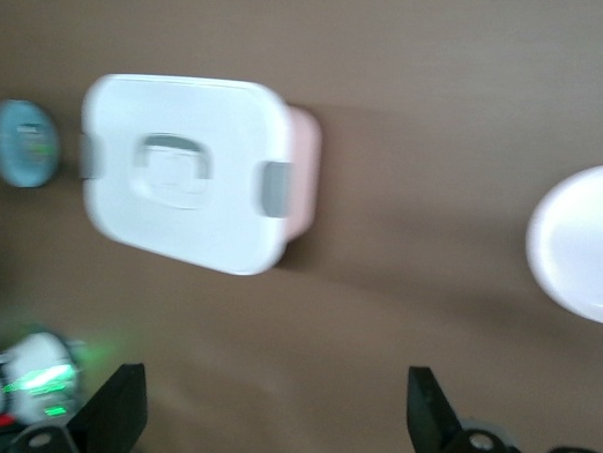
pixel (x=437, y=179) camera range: 22.9 inches
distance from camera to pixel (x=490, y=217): 22.0 inches
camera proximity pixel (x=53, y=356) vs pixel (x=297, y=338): Pixel (x=297, y=338)
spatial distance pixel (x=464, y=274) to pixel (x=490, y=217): 3.3 inches
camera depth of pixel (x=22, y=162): 38.7 inches
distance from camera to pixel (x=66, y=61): 34.4 inches
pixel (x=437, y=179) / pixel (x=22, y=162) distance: 35.0 inches
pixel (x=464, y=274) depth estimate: 23.1 inches
